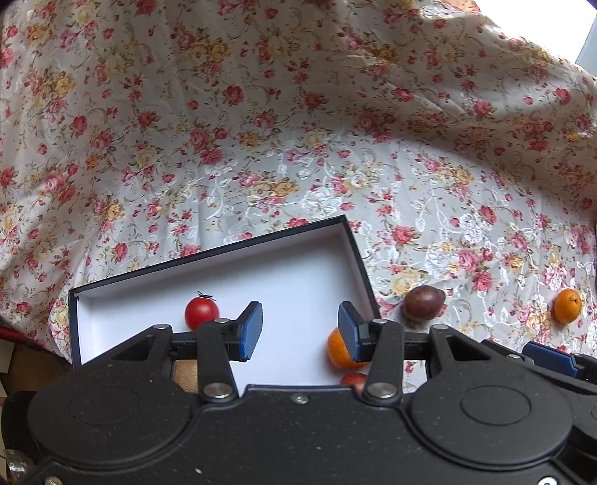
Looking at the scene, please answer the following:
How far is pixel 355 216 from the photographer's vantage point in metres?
0.299

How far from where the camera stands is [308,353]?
240 mm

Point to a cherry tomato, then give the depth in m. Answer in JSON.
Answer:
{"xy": [202, 312], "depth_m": 0.234}

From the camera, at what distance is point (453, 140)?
1.090 ft

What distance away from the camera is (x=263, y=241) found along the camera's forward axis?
0.249 m

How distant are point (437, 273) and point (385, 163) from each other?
5.86 inches

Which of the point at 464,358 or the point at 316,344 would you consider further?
the point at 316,344

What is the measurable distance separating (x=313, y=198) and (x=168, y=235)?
0.175 meters

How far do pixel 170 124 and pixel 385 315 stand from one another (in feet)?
1.116

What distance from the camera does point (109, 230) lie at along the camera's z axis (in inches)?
11.93

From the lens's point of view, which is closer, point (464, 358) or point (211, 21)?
point (464, 358)

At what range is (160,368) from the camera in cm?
6.7

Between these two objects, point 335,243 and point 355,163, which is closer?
point 335,243

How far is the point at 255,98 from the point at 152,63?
0.475 feet

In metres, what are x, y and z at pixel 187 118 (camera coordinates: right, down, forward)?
(-0.147, -0.161, 0.314)

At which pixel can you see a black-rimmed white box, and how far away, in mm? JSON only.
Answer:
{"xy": [355, 246], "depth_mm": 238}

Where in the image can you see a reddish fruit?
[353,379]

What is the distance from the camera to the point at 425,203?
0.981ft

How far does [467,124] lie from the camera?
291 mm

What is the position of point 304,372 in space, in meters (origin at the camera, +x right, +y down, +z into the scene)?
(0.003, 0.117, 0.233)
